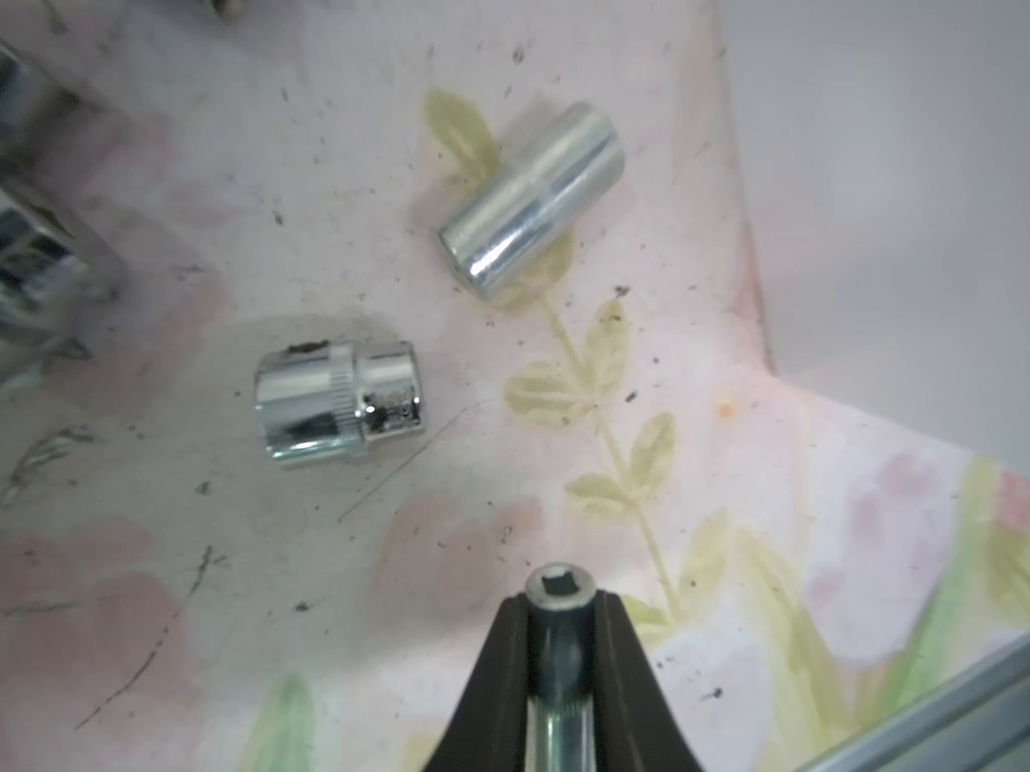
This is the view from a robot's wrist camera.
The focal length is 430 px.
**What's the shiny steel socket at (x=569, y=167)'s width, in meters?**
0.019

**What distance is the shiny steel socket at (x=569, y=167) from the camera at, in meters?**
0.103

